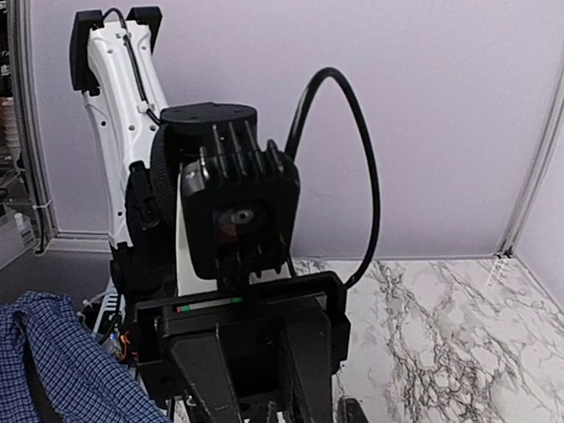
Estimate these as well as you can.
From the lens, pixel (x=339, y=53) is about 0.612 m away.
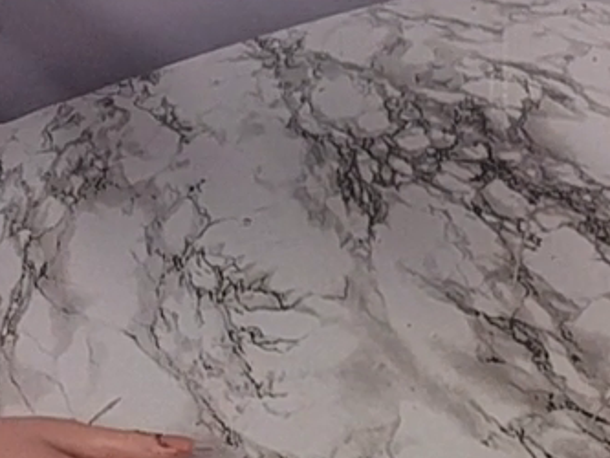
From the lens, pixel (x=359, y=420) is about 0.254 m away.
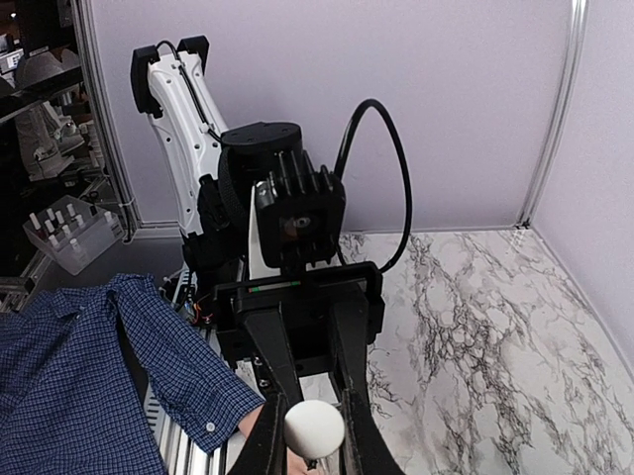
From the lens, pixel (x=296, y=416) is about 0.077 m away.
